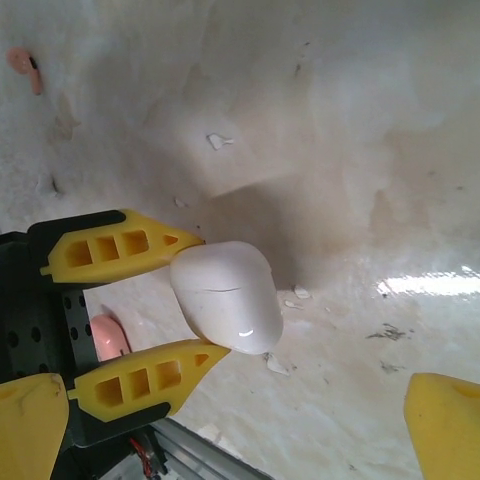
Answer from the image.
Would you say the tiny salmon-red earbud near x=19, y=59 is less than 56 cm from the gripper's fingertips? yes
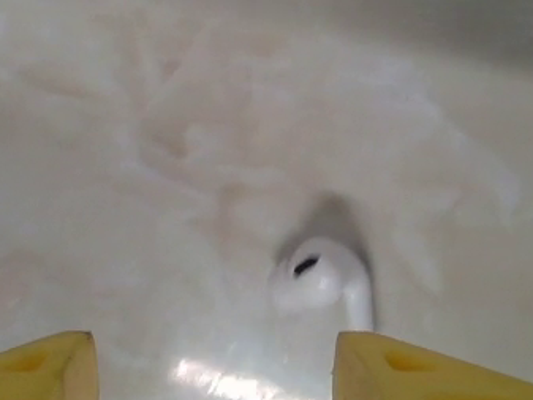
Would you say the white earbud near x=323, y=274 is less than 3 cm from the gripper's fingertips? no
